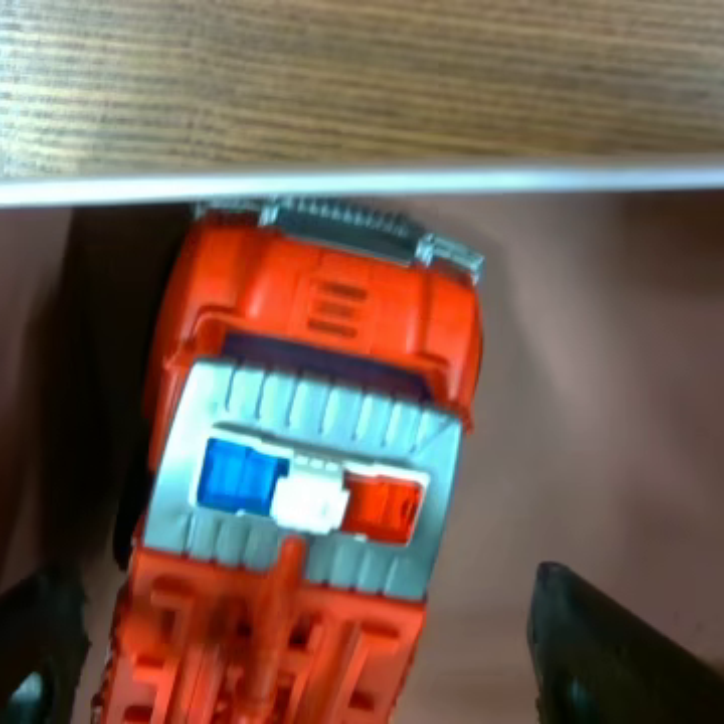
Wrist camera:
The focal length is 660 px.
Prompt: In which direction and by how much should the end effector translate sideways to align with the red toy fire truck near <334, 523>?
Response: right: 0.4 cm

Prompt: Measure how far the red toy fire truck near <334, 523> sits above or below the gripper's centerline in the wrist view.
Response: up: 1.7 cm

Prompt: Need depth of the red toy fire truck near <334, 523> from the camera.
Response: around 8.4 cm

